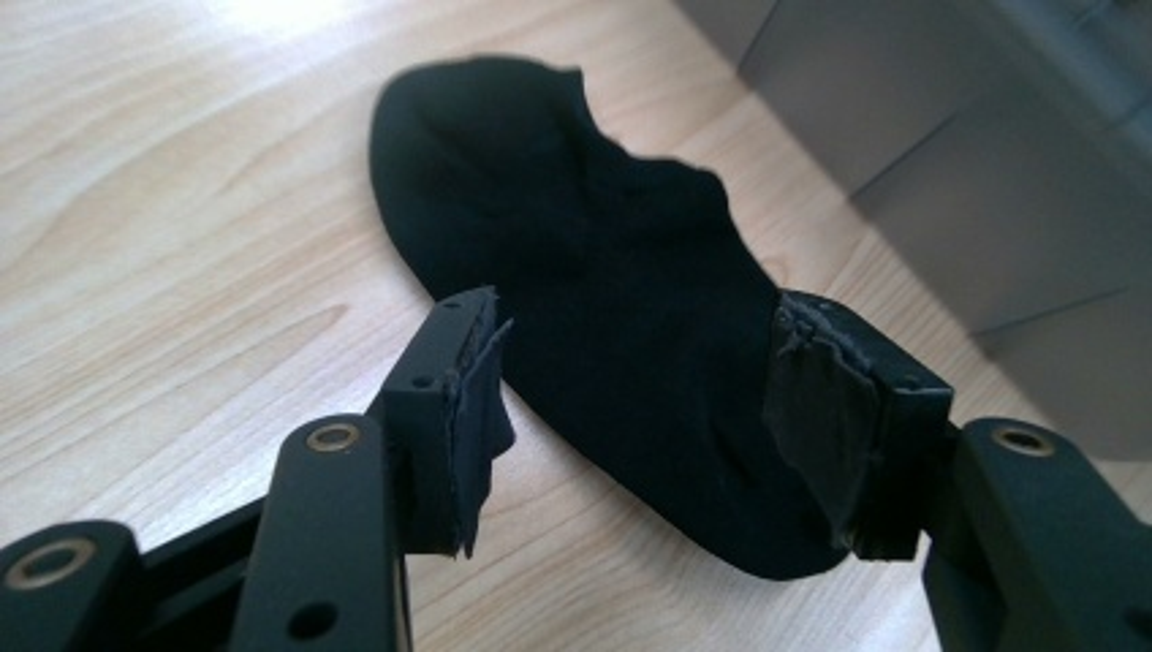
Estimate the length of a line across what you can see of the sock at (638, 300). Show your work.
Actual span ≈ 8.0 cm
Edge pixels: (525, 400), (729, 221)
Apparent span = √((729 - 525)² + (400 - 221)²) = 271 px
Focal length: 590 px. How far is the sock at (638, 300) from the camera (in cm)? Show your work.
Distance from the camera = focal length · actual span / apparent span = 590 · 8.0 / 271 = 17.4 cm
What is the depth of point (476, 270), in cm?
16.0
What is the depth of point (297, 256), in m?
0.159
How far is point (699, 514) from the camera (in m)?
0.148
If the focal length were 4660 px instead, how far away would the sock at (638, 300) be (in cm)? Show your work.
Distance from the camera = focal length · actual span / apparent span = 4660 · 8.0 / 271 = 137.6 cm
